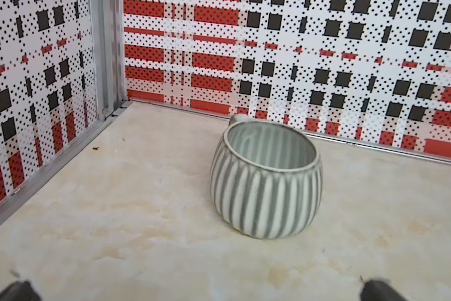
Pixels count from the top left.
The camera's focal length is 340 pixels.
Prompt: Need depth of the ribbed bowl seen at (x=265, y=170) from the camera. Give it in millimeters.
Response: 269

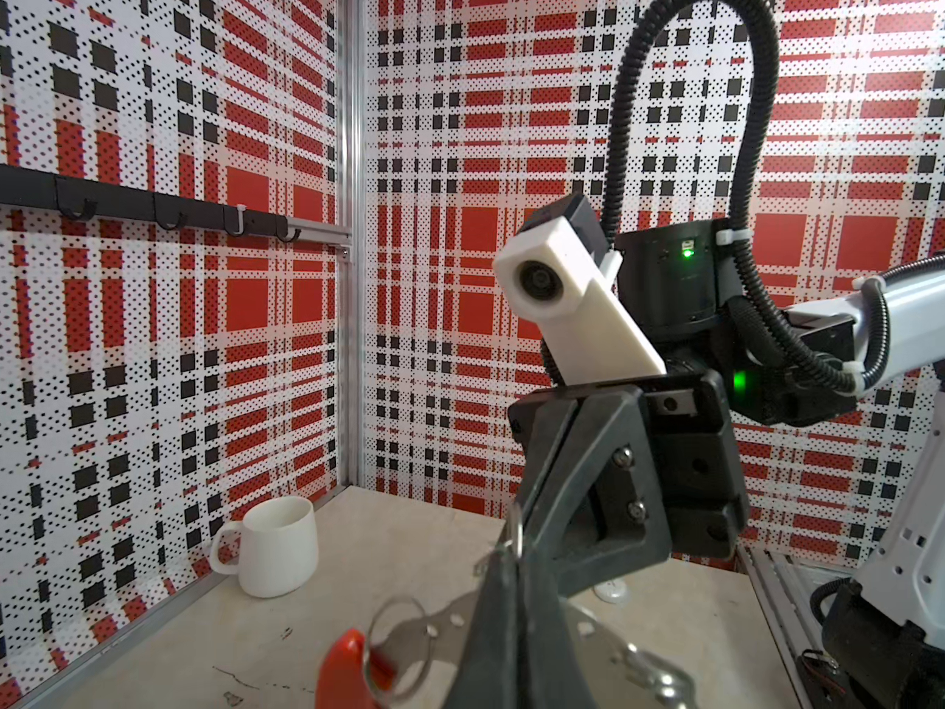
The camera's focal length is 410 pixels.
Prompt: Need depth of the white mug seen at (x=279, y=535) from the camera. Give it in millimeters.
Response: 516

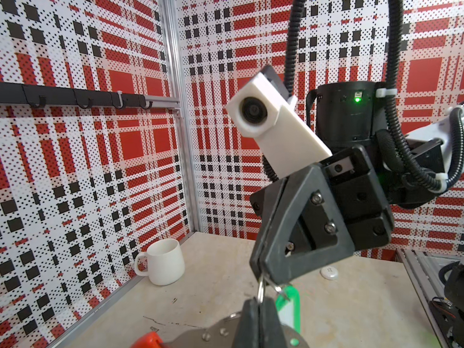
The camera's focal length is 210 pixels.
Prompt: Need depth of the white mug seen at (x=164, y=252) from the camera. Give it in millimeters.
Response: 606

